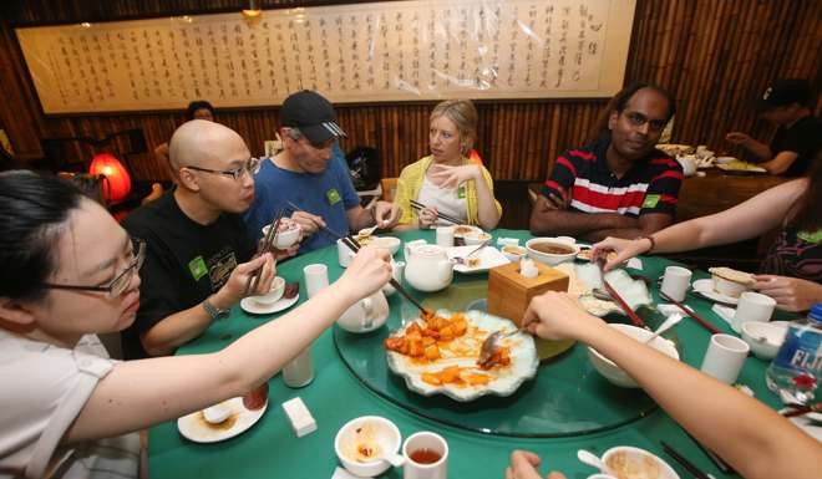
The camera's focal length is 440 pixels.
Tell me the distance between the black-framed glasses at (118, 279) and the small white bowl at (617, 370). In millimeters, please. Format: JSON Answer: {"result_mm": 800}
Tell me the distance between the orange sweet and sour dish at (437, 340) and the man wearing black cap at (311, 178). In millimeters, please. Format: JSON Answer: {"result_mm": 965}
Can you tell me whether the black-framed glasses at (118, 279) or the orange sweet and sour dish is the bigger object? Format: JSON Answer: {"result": "orange sweet and sour dish"}
